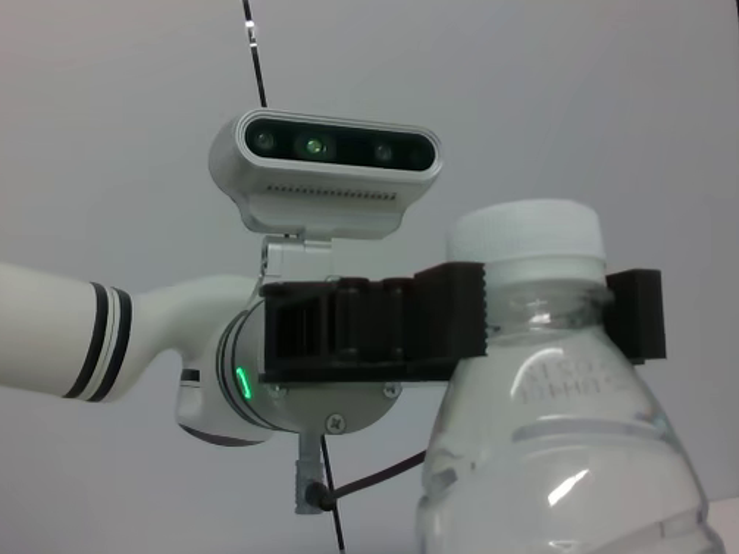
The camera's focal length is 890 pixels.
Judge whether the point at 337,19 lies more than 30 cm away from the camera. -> Yes.
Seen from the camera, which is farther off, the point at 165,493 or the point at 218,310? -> point at 165,493
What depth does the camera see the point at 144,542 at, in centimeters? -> 72.6
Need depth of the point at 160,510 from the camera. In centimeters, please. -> 72.6
